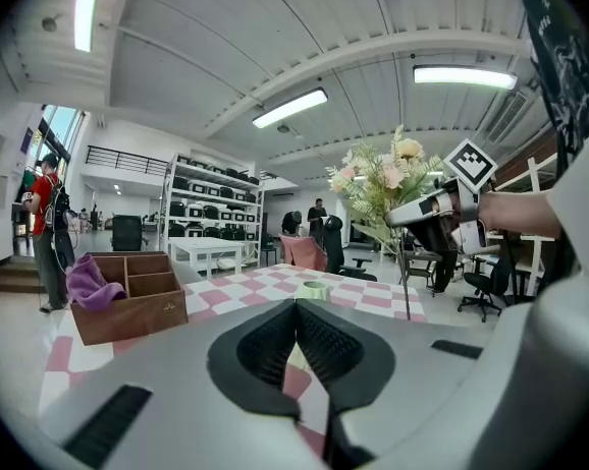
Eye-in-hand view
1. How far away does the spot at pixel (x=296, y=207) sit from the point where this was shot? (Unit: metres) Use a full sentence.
The picture puts the spot at pixel (x=296, y=207) at a depth of 5.10 meters.
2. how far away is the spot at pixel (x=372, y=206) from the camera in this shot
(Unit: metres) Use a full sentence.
Looking through the camera, the spot at pixel (x=372, y=206) is about 0.24 meters away.
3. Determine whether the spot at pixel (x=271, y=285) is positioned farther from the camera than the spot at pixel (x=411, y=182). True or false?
True.
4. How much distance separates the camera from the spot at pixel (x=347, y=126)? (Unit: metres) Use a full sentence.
The spot at pixel (x=347, y=126) is at a depth of 2.34 meters.
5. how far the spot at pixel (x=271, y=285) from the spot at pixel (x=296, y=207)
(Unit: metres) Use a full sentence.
The spot at pixel (x=271, y=285) and the spot at pixel (x=296, y=207) are 4.75 meters apart.
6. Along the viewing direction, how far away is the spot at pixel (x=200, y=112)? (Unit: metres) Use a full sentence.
The camera is separated from the spot at pixel (x=200, y=112) by 1.96 meters.
